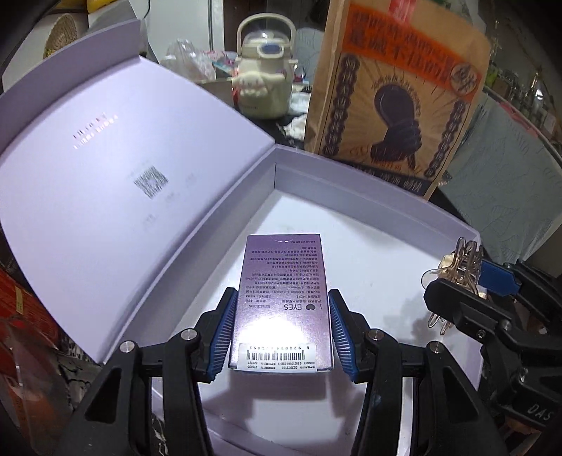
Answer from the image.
1. How broad is the small purple carton, in m? Leave out the unit.
0.048
2. Which has more distance from the camera: the open lavender box or the small purple carton?
open lavender box
3. Any idea how far the open lavender box located at (369, 239) is from the small purple carton located at (283, 267), in m? Leave out the unit.
0.114
